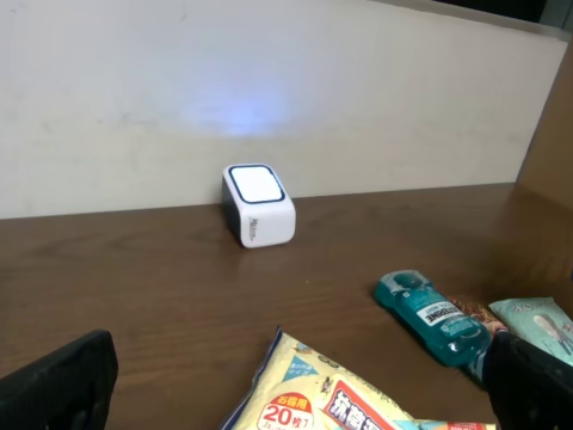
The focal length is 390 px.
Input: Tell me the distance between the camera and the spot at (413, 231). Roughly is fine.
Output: 0.69 m
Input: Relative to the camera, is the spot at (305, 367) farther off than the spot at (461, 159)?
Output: no
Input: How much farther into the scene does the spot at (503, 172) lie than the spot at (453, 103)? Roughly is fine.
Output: 0.18 m
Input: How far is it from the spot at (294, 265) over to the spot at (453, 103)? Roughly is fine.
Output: 0.54 m
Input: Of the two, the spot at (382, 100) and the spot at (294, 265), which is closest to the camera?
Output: the spot at (294, 265)
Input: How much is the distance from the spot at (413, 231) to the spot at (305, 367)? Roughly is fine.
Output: 0.44 m
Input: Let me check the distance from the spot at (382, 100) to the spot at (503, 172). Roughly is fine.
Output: 0.48 m
